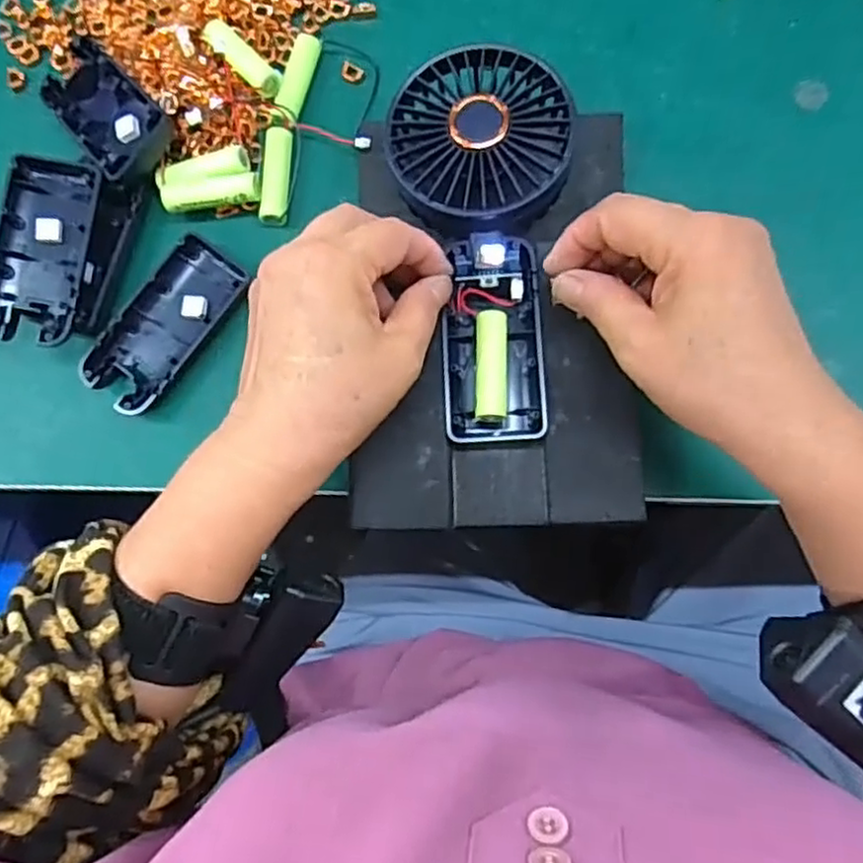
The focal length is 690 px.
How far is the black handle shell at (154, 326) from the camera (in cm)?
35.8
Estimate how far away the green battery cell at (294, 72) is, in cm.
37.5
